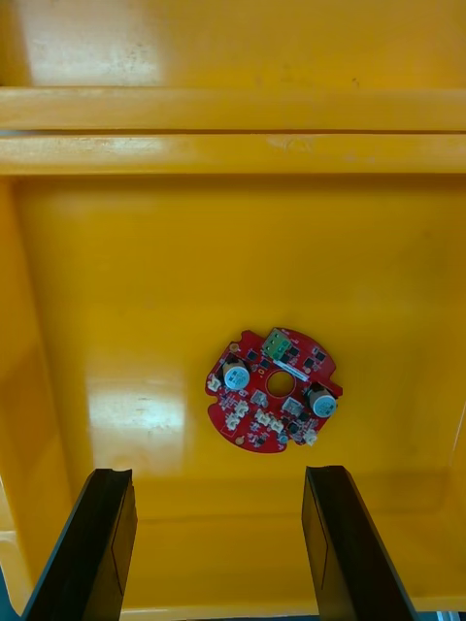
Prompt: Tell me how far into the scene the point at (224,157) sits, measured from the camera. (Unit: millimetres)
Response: Maybe 154 mm.

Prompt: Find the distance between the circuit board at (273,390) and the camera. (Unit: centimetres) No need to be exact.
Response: About 26 cm from the camera.

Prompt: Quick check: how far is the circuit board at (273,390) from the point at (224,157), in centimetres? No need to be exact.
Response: The distance is about 16 cm.

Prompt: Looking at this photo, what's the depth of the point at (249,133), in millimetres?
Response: About 152 mm.

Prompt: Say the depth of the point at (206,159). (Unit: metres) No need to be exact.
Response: Its depth is about 0.15 m.

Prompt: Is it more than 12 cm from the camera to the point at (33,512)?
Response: yep

